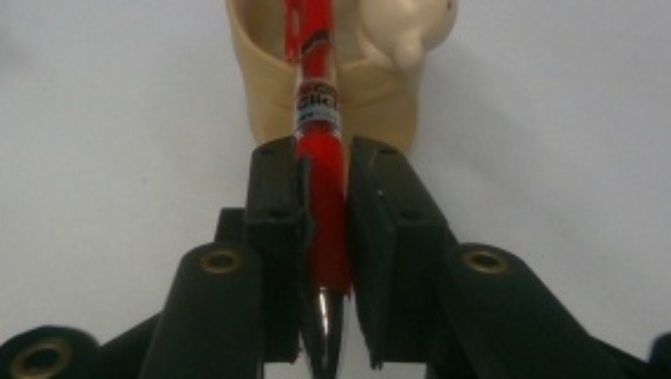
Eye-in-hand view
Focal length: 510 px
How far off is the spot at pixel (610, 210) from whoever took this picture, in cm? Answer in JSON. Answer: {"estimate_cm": 22}
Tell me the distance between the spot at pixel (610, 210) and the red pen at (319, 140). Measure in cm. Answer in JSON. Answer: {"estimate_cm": 17}
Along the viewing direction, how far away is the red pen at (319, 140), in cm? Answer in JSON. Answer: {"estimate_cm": 10}
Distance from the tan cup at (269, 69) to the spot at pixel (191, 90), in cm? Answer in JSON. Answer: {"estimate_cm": 10}
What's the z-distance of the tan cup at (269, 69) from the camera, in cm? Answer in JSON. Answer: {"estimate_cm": 16}
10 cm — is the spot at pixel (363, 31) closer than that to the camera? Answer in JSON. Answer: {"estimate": false}
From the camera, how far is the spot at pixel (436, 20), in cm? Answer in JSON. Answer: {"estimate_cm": 14}
